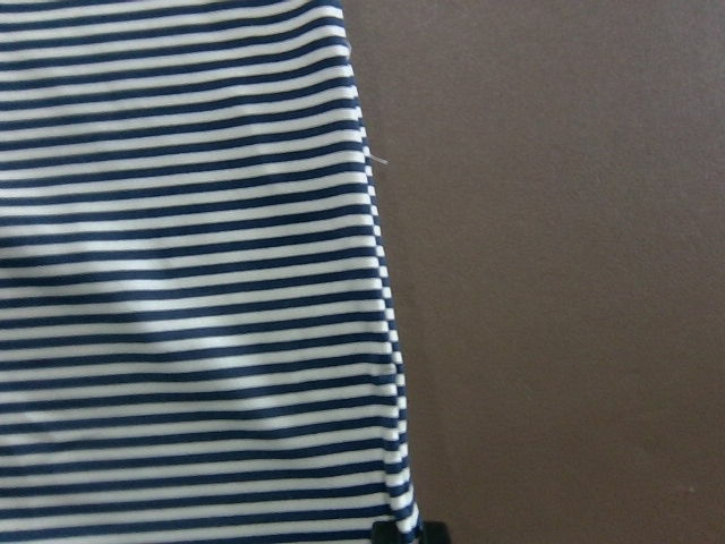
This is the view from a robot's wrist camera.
- pixel <697, 418> z-depth (centimetres): 16.4
- pixel <574, 103> range from camera (centimetres): 17.1
- pixel <352, 83> depth estimate (centimetres): 16.6
- estimated 3D distance, pixel <381, 254> to pixel <73, 127> (centimetres): 10.8
- distance pixel <697, 418> to pixel <574, 103> (centimetres): 10.8
- dist pixel <7, 231> to pixel <244, 304> (centimetres): 7.7
